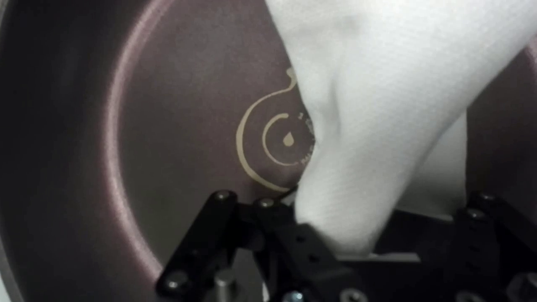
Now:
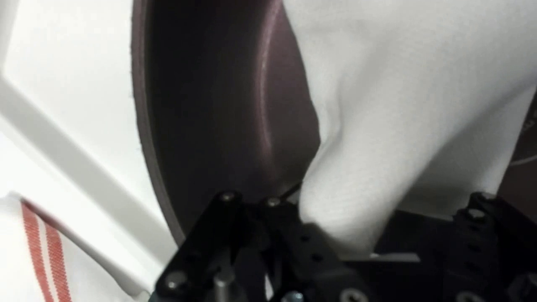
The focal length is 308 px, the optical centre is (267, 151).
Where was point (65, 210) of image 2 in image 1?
out of view
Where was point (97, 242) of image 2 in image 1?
out of view
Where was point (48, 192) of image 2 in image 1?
out of view
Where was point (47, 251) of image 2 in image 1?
out of view
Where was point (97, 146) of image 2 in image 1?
out of view
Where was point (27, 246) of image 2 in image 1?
out of view
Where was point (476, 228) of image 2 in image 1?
on the gripper
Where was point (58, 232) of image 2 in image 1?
out of view
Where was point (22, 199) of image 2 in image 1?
out of view
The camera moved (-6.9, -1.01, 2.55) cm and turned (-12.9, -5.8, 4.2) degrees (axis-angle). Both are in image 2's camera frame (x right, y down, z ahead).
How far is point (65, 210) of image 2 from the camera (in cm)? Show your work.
Match in image 1: out of view, so can't triangulate
Depth ~ 27.7 cm
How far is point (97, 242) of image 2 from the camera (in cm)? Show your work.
Match in image 1: out of view, so can't triangulate
Depth ~ 27.3 cm
